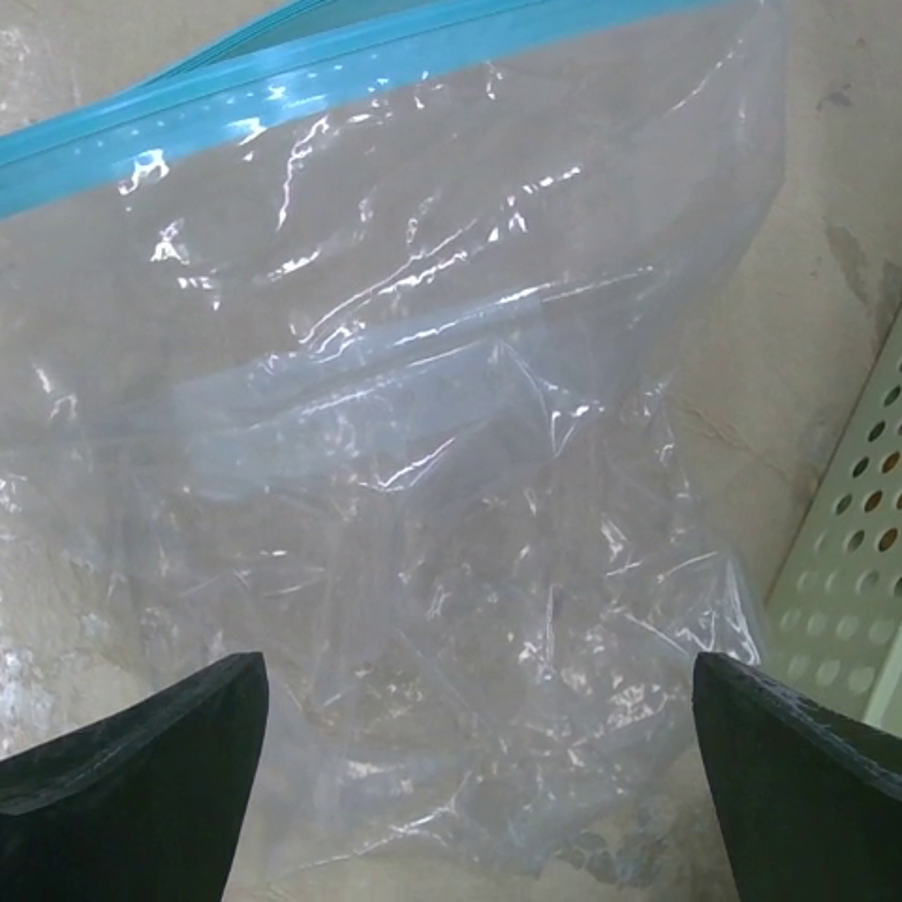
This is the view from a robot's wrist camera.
What's the distance from the claw tips to the bag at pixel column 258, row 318?
90 millimetres

Determine the axial distance between the fingertips and the pale green basket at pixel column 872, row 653.
46 millimetres

The gripper must shift which way to line up with the pale green basket, left or right?
right

